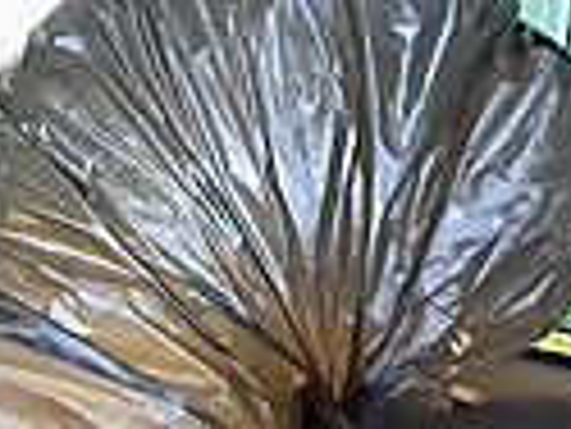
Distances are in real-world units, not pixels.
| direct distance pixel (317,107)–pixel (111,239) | 7.6 centimeters |
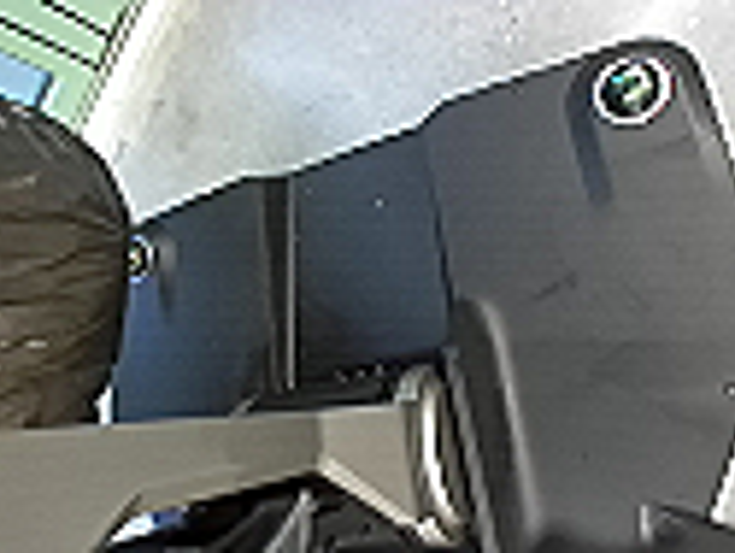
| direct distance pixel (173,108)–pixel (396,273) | 70.1 centimeters |
